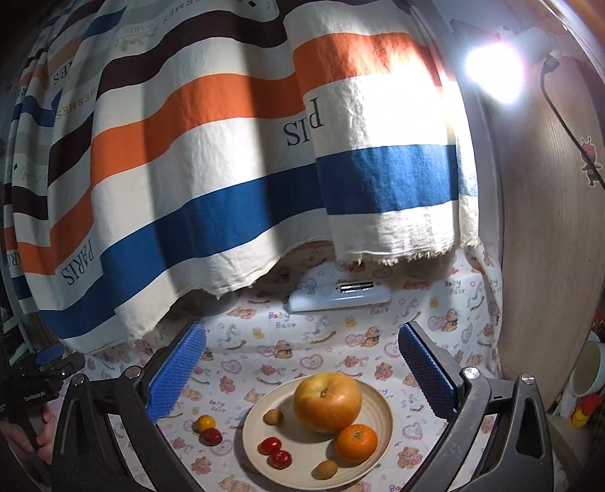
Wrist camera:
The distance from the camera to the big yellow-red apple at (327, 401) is 22.3cm.
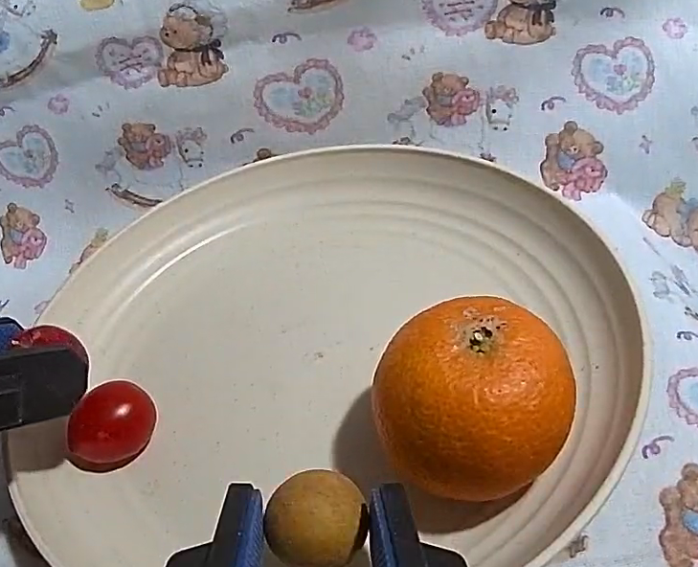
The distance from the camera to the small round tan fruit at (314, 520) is 11.2cm.
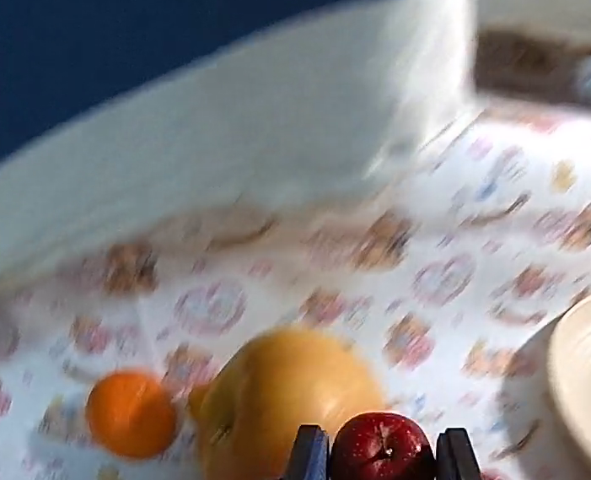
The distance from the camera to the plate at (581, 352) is 28.8cm.
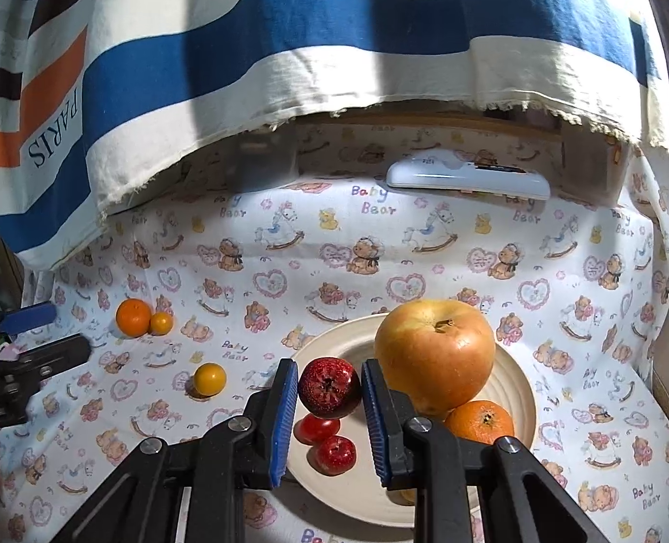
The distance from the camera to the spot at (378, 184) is 24.8cm.
